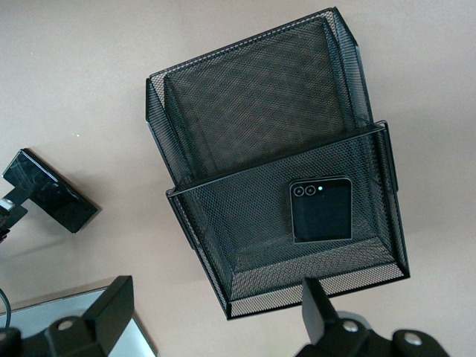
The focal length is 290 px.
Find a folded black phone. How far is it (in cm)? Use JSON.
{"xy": [322, 210], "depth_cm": 34.0}
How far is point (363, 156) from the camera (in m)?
0.390
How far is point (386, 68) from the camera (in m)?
0.414
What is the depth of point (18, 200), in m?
0.484
